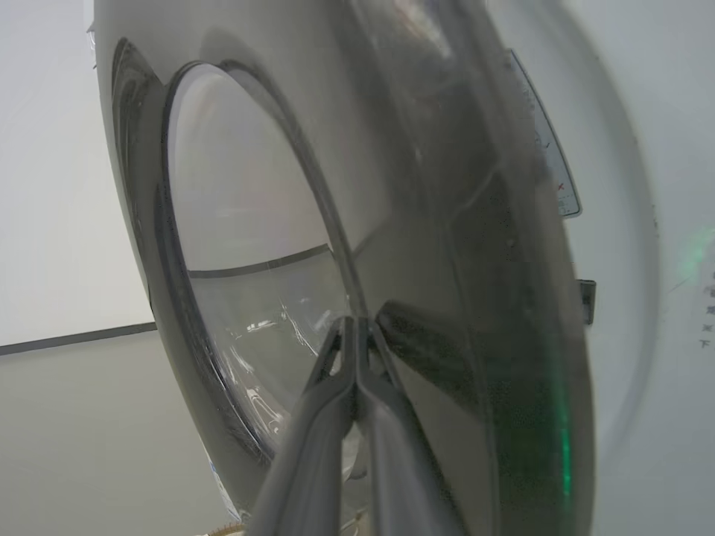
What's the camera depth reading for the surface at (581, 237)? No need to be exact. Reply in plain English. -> Roughly 6 inches.
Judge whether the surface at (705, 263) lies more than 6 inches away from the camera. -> No.
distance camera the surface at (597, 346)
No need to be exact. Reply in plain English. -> 6 inches or so.
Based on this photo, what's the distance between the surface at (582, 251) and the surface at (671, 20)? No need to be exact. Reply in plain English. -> I'd say 3 inches.
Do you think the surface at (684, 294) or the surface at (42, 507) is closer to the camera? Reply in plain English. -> Closer: the surface at (684, 294)
